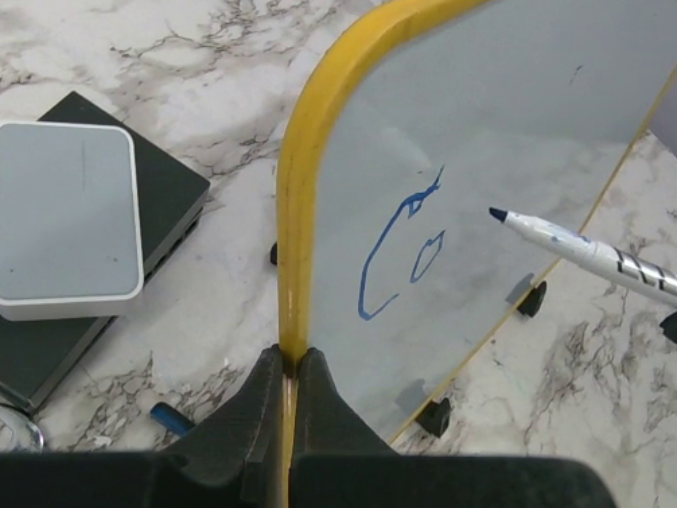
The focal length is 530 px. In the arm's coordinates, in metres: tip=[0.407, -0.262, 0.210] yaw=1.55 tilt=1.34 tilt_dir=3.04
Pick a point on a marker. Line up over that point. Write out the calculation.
Marker: at (642, 276)
Going straight down, the gripper lands at: (295, 363)
Offset right in the image ≈ 0.099 m
Offset up in the image ≈ 0.026 m
Image right, in the arm's axes = (cos(yaw), sin(yaw)) = (cos(1.55), sin(1.55)) = (0.021, 1.000)
Image up, in the arm's axes = (-sin(yaw), cos(yaw)) = (-1.000, 0.021)
Move = offset right × image right + offset up × image up = 0.099 × (0.021, 1.000) + 0.026 × (-1.000, 0.021) = (-0.024, 0.100) m
Target = tip + move = (0.407, -0.262) + (-0.024, 0.100) = (0.383, -0.162) m
Length of the move = √((-0.024)² + 0.100²) = 0.103 m
Lined up before moving (within 0.02 m)? 0.103 ≥ 0.02, so no
